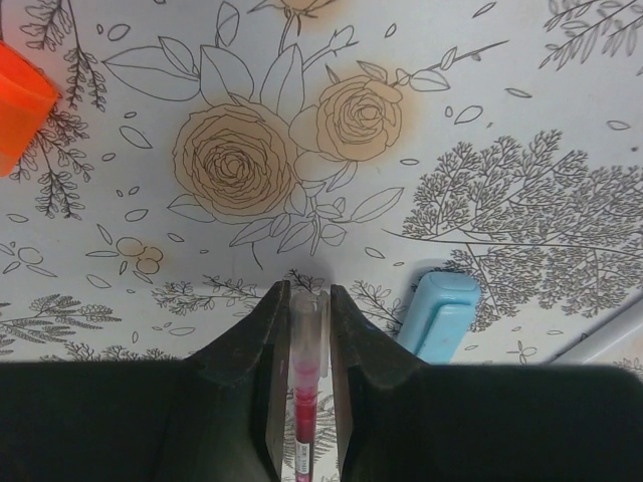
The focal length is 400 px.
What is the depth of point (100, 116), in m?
0.114
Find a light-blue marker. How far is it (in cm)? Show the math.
Pixel: (437, 314)
Opposite edges: (410, 304), (468, 327)
Span in the image = √((468 - 410)² + (327 - 304)²) = 62 px
True span ≈ 2.3 cm
Depth = focal length × true span / span in the image = 400 × 2.3 / 62 = 14.8 cm
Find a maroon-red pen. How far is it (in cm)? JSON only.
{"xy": [303, 403], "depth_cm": 15.8}
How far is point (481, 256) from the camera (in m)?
0.151
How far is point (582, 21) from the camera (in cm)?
10.6
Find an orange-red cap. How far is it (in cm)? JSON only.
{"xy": [18, 111], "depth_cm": 10.2}
